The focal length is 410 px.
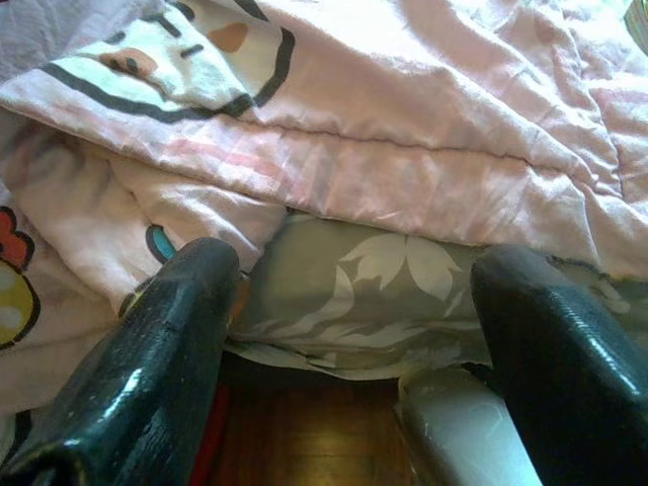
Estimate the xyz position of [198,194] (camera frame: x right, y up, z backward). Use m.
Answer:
(-0.072, 0.027, -0.238)

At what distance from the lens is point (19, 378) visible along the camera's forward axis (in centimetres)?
26.3

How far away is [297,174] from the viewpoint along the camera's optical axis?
0.256 m

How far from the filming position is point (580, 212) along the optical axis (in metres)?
0.228

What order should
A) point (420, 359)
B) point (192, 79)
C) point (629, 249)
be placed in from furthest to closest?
point (420, 359)
point (192, 79)
point (629, 249)

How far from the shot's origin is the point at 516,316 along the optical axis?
78mm

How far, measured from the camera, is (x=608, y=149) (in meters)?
0.236

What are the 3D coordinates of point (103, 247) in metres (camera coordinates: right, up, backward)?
(-0.126, -0.004, -0.234)

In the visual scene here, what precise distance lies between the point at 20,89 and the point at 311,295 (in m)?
0.204

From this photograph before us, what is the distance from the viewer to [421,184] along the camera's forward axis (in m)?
0.250

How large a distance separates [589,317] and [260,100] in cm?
24.0

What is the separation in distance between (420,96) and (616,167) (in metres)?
0.121

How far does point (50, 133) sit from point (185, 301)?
0.228 metres

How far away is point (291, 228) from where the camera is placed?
0.877 ft

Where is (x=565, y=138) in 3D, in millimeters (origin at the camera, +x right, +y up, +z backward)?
(145, 61, -241)

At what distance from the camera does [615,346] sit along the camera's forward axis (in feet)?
0.194

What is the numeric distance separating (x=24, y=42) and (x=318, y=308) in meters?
0.289

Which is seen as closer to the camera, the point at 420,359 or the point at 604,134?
the point at 604,134

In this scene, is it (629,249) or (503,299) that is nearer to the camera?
(503,299)

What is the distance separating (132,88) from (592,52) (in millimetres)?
292

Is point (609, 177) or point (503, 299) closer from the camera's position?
point (503, 299)

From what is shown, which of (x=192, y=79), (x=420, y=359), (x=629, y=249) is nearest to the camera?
(x=629, y=249)

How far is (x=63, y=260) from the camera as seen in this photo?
240 mm
